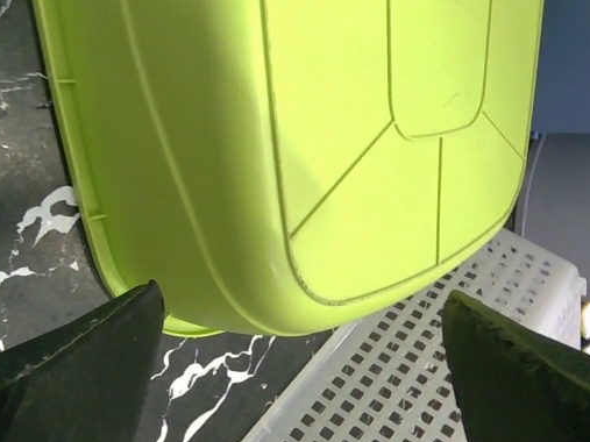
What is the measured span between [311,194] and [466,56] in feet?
0.39

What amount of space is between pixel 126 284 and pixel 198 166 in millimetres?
76

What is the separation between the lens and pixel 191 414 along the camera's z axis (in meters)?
0.26

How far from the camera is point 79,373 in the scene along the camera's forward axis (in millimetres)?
100

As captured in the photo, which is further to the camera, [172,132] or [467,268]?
[467,268]

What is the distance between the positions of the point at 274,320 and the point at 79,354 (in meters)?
0.09

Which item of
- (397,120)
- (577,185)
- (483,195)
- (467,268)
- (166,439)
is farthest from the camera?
(577,185)

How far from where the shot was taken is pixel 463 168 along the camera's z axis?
0.25 meters

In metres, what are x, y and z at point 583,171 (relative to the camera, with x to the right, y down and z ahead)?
(0.289, -0.049, 0.495)

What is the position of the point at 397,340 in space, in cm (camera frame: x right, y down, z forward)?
(6.8, 7.9, 33.1)

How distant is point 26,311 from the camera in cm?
19.1

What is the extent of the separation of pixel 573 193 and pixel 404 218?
0.36 metres

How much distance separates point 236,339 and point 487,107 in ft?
0.59

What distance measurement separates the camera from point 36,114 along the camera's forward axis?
0.18 meters

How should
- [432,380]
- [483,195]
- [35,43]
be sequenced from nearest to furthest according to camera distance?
1. [35,43]
2. [483,195]
3. [432,380]

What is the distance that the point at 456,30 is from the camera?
0.749 feet

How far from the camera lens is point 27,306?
19.1cm

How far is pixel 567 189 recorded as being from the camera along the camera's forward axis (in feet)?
1.64

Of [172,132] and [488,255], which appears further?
[488,255]

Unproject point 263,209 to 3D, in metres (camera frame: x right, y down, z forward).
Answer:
(-0.010, -0.003, 0.163)

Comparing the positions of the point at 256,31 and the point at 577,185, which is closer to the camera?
the point at 256,31

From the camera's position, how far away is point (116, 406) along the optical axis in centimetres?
11.9

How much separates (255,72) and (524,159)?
221mm
